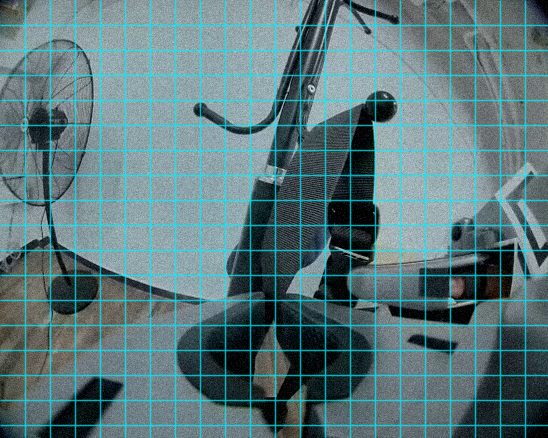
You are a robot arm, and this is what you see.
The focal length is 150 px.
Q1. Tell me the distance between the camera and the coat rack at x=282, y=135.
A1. 17.9cm

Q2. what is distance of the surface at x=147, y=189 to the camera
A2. 69.1cm

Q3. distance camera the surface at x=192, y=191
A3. 72.9cm

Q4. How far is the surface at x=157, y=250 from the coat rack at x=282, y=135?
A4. 104.4cm

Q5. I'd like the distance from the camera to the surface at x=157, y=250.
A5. 82.2cm

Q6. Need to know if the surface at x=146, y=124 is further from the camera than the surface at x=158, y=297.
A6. no

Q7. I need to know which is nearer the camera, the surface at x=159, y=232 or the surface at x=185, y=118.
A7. the surface at x=185, y=118

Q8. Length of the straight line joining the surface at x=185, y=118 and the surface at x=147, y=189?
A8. 44.0cm

